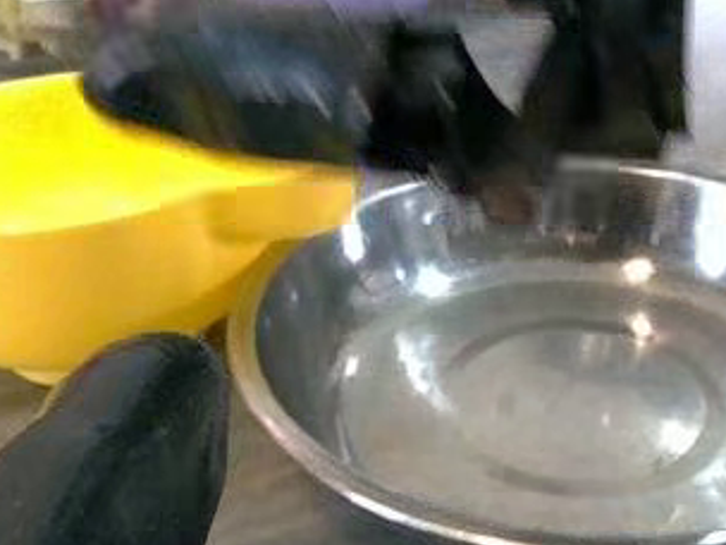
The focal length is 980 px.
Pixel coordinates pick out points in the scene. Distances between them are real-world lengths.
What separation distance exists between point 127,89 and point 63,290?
0.056 metres

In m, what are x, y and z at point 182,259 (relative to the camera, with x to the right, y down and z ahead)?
(-0.041, -0.003, 0.229)

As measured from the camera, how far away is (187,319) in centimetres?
24.1

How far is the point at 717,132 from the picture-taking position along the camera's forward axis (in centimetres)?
14.9

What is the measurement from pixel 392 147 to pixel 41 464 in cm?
13.5

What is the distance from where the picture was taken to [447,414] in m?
0.231

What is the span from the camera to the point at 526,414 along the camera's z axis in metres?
0.233

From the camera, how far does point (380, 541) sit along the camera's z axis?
0.199 metres

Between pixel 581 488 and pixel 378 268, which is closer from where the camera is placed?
pixel 581 488

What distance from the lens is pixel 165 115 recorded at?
19.0cm

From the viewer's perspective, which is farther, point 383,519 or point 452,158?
point 452,158

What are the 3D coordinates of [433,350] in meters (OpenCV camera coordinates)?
(0.018, 0.020, 0.247)

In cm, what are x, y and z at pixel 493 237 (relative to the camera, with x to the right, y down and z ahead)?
(3.6, -1.0, 27.0)

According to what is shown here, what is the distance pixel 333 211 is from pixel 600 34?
105mm

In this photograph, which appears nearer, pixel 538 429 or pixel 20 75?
pixel 538 429

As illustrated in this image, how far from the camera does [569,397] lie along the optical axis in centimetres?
23.6

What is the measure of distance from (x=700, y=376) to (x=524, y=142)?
0.292 ft

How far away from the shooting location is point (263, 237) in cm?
24.0

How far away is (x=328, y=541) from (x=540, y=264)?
10.4 cm

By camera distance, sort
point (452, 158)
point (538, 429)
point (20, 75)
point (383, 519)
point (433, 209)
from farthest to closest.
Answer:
point (20, 75)
point (433, 209)
point (538, 429)
point (452, 158)
point (383, 519)

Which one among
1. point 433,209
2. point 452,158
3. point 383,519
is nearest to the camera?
point 383,519

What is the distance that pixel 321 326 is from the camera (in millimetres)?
235
